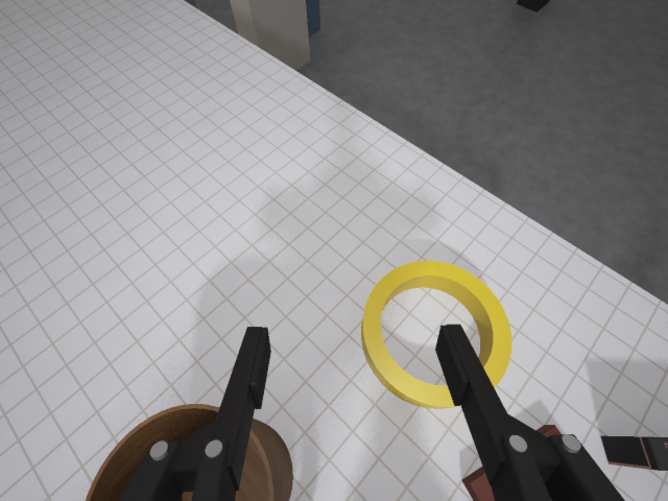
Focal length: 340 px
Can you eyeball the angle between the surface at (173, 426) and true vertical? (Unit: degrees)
around 2°
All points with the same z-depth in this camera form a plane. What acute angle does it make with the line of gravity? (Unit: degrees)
around 62°
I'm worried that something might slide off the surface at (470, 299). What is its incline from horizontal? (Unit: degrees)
around 89°
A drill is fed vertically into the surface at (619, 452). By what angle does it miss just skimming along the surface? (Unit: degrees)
around 0°
